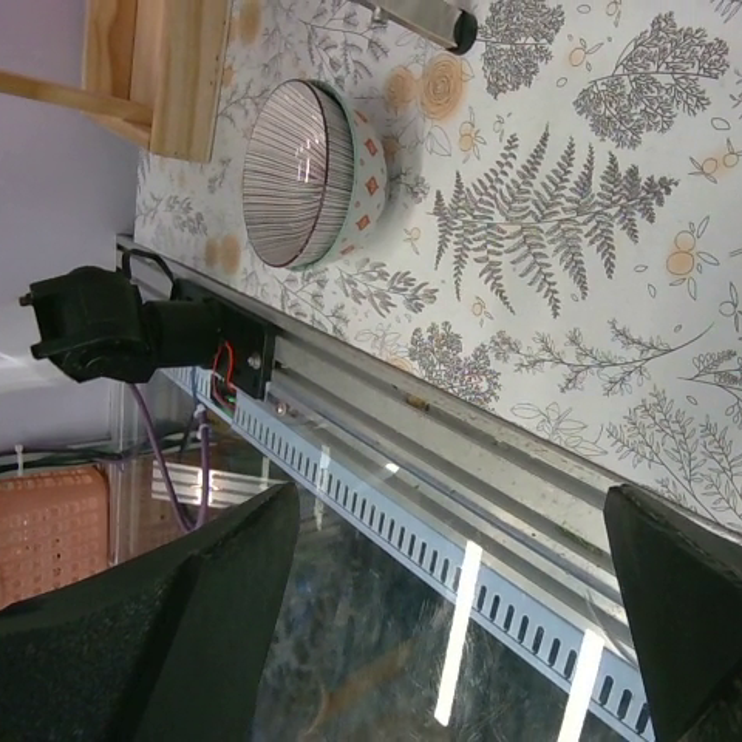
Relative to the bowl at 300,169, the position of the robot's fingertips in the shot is lower.
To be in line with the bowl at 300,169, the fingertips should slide 0.11 meters left.
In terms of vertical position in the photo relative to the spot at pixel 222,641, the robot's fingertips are further up.
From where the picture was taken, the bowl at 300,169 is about 0.42 meters away.
